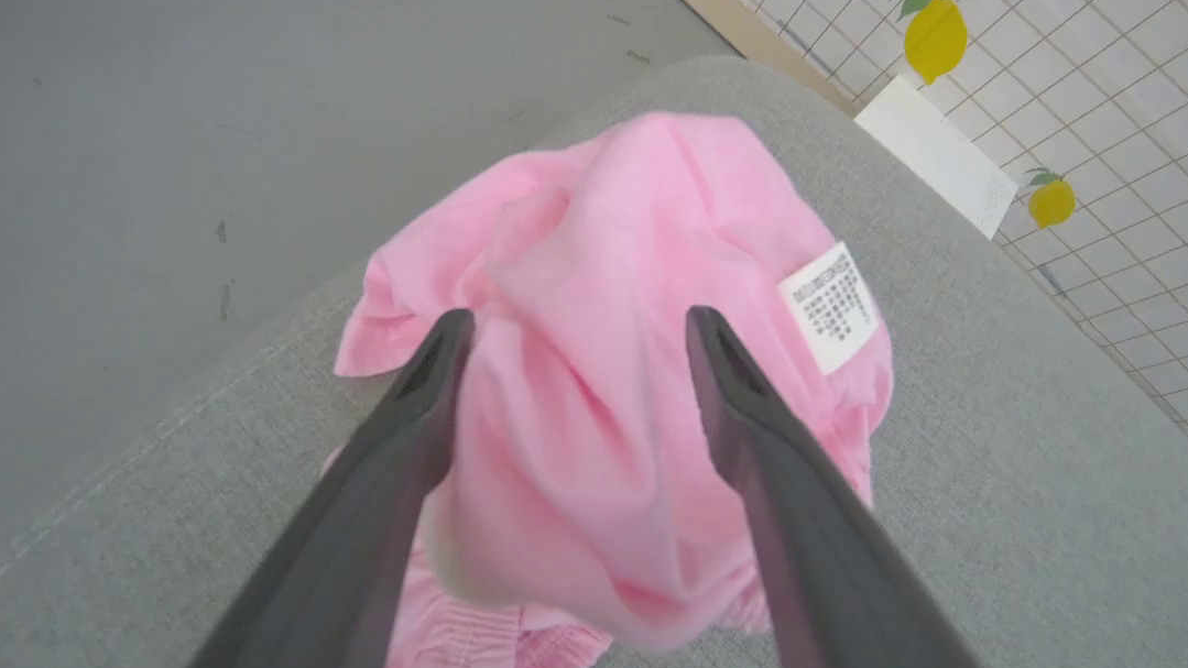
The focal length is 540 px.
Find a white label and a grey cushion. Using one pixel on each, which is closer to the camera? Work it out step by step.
White label: pixel (831, 308), depth ≈ 12.4 cm
Grey cushion: pixel (1013, 482), depth ≈ 21.0 cm
Compare the depths: 12.4 < 21.0
Closer: white label
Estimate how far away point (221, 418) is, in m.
0.179
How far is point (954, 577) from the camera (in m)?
0.189
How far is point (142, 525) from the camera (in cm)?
16.1
